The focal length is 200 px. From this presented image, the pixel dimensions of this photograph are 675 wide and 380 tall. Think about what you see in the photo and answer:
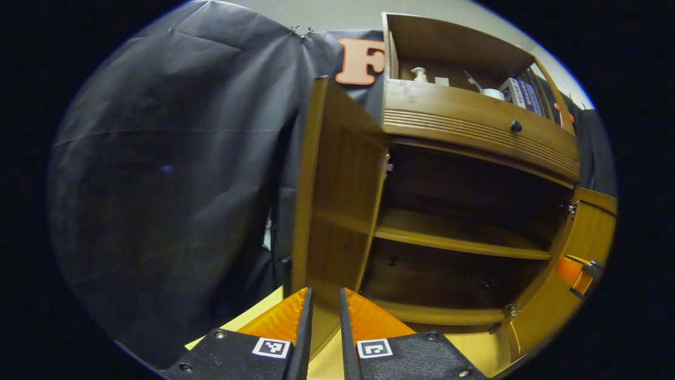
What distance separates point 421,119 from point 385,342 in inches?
9.40

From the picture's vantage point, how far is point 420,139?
0.211 meters

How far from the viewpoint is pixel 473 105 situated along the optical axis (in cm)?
17.9

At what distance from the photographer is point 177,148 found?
371 millimetres

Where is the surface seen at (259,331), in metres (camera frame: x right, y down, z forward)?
(-0.035, 0.073, 0.060)

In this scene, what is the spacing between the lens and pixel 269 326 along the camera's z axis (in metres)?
0.066

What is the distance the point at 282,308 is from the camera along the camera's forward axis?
88 millimetres

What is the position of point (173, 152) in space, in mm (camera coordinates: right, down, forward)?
(-424, -122, 364)

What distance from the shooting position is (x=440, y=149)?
207mm

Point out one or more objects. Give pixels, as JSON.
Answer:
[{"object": "shelf", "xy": [456, 233]}, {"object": "pump bottle", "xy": [420, 74]}]

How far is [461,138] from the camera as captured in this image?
19.4 centimetres

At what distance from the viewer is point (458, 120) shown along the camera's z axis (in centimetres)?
19.0

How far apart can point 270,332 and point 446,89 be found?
0.304m
